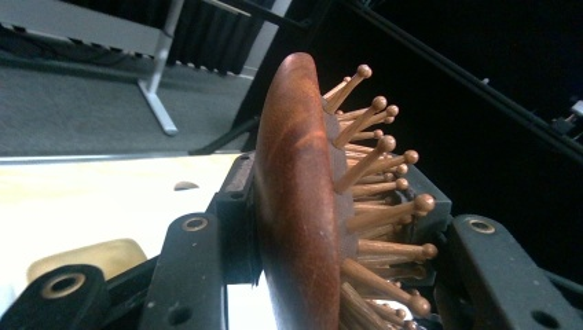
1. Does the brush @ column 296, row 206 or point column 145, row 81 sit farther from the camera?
Point column 145, row 81
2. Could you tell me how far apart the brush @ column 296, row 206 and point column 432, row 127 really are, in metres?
1.145 m
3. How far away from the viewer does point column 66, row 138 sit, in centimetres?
120.1 cm
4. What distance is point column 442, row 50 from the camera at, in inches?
41.3 in
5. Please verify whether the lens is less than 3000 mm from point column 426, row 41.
Yes
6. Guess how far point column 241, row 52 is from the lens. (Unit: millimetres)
2369 mm
